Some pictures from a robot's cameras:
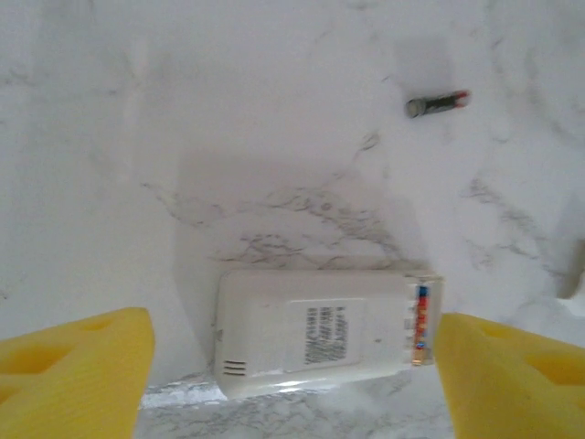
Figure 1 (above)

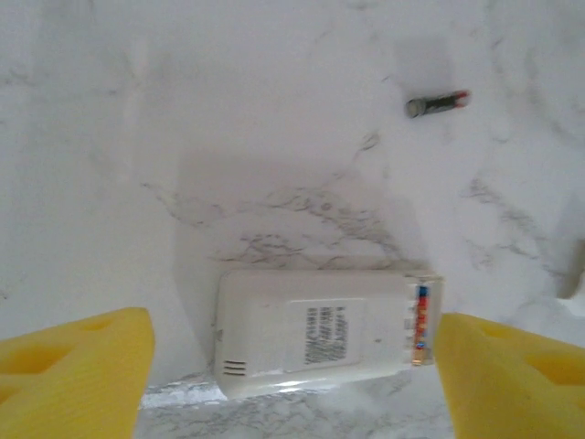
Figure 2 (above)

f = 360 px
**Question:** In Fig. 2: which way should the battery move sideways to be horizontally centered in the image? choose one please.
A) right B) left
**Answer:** B) left

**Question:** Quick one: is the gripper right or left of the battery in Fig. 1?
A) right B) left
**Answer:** B) left

